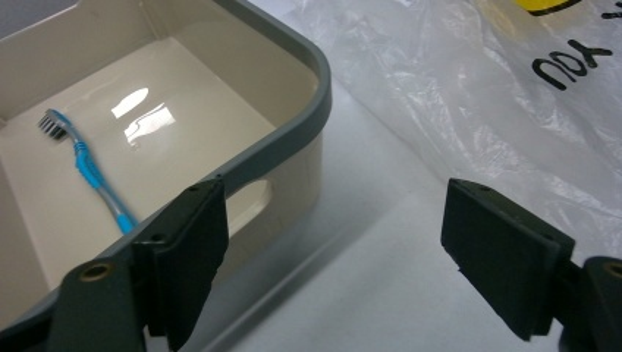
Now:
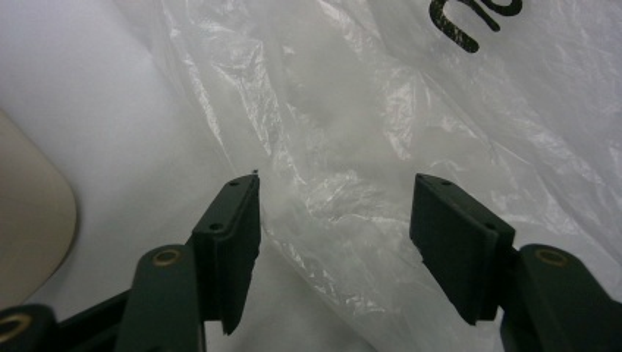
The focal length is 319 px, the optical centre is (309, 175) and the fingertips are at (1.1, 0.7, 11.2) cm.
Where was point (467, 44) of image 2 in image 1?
[558, 86]
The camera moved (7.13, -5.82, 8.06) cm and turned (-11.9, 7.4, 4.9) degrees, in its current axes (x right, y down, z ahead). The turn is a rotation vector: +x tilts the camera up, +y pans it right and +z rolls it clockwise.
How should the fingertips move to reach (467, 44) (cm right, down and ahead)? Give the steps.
Match in image 1: (558, 86)
Lens distortion: too large to triangulate
Depth by eye ≈ 15.0 cm
Right of the camera = (x - centre x) * depth / focal length = (467 - 309) * 15.0 / 319 = 7.4 cm
Down from the camera = (y - centre y) * depth / focal length = (44 - 175) * 15.0 / 319 = -6.2 cm
Offset = (right, down, depth) - fingertips = (7.4, -6.2, 15.0) - (1.1, 0.7, 11.2) = (6.3, -6.9, 3.8) cm
Between the fingers? no
